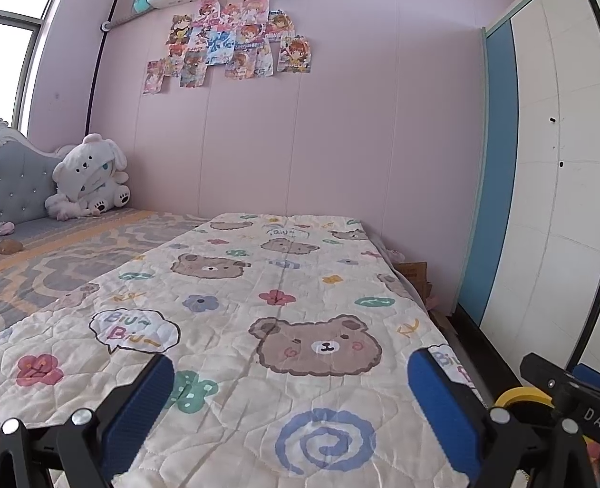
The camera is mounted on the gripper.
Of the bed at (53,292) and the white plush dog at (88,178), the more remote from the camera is the white plush dog.
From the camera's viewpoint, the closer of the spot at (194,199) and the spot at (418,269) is the spot at (418,269).
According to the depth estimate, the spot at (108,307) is fifty centimetres from the camera.
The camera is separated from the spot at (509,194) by one hundred twenty-five centimetres.
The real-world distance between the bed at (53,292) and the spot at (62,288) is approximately four centimetres.
